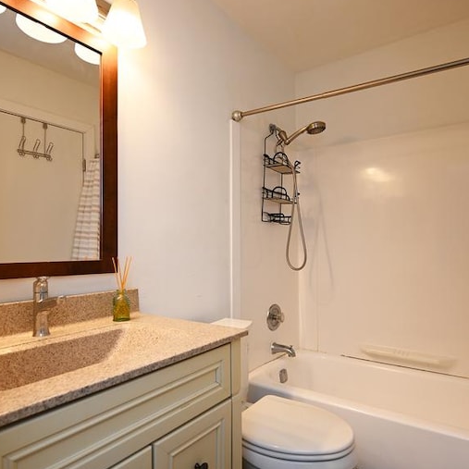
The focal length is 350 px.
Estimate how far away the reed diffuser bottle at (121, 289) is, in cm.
124.0
